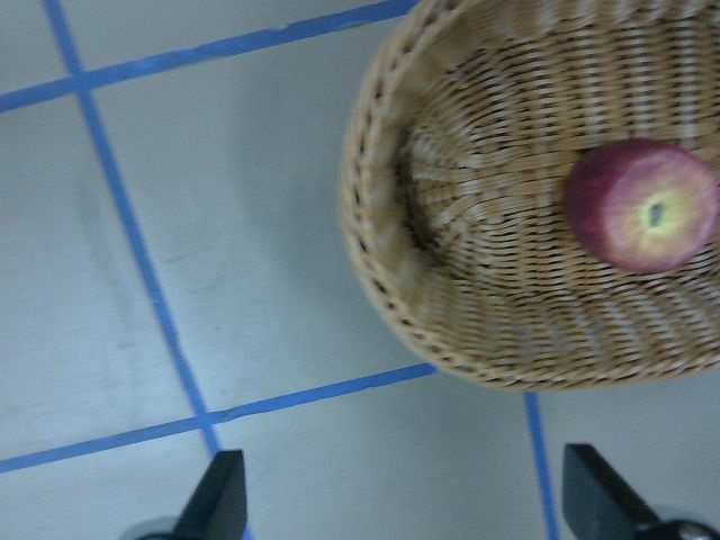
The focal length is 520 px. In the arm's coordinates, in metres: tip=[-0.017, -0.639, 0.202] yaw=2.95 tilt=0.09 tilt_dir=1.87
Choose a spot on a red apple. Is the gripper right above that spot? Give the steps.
Red apple: at (641, 196)
Where the gripper would land: (367, 298)
Offset right in the image ≈ 0.140 m
Offset up in the image ≈ 0.070 m
Image right, in the arm's axes = (cos(yaw), sin(yaw)) = (cos(2.95), sin(2.95)) = (-0.982, 0.190)
Image up, in the arm's axes = (-sin(yaw), cos(yaw)) = (-0.190, -0.982)
Move = offset right × image right + offset up × image up = 0.140 × (-0.982, 0.190) + 0.070 × (-0.190, -0.982) = (-0.151, -0.042) m
Goal = tip + move = (-0.017, -0.639) + (-0.151, -0.042) = (-0.168, -0.681) m
Distance to move = √((-0.151)² + (-0.042)²) = 0.157 m
Lined up (within 0.02 m)? 0.157 ≥ 0.02, so no
